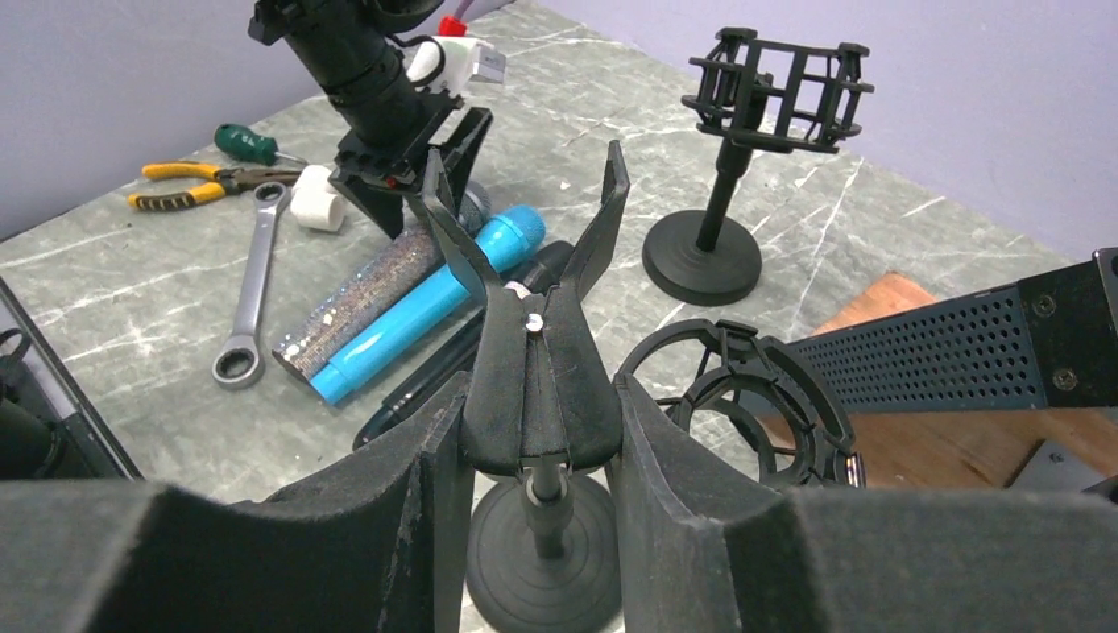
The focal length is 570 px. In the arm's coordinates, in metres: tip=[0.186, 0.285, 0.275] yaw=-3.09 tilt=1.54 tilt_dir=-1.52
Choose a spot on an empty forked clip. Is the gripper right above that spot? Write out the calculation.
Empty forked clip: pixel (534, 383)
Going straight down, the gripper lands at: (547, 385)
Error right in the picture ≈ -0.002 m
Error up in the picture ≈ -0.013 m
Picture right, in the arm's axes = (cos(yaw), sin(yaw)) = (cos(-3.09), sin(-3.09)) = (-0.999, -0.052)
Picture up, in the arm's axes = (-sin(yaw), cos(yaw)) = (0.052, -0.999)
Move = error right × picture right + error up × picture up = -0.002 × (-0.999, -0.052) + (-0.013) × (0.052, -0.999) = (0.001, 0.013) m
Target = tip + move = (0.186, 0.285) + (0.001, 0.013) = (0.187, 0.298) m
Distance to move = √(0.001² + 0.013²) = 0.013 m
Lined up (within 0.02 m)? 0.013 < 0.02, so yes
